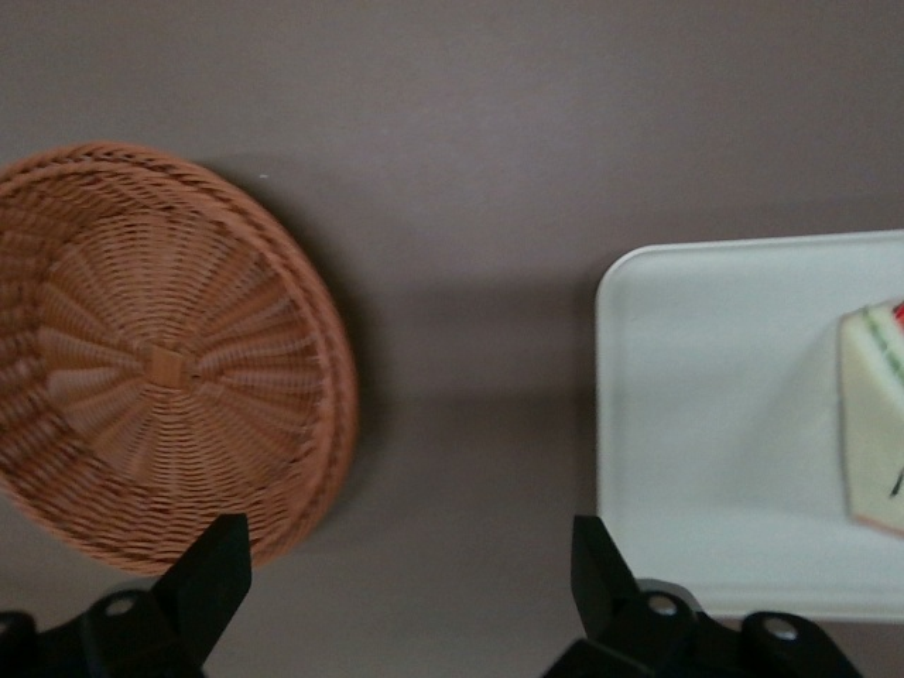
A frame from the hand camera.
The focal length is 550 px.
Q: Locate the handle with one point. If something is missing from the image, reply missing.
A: missing
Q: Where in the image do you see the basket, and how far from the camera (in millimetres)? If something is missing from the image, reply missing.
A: (x=156, y=353), 390 millimetres
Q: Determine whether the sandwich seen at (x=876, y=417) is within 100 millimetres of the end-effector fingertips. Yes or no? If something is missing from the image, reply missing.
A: no
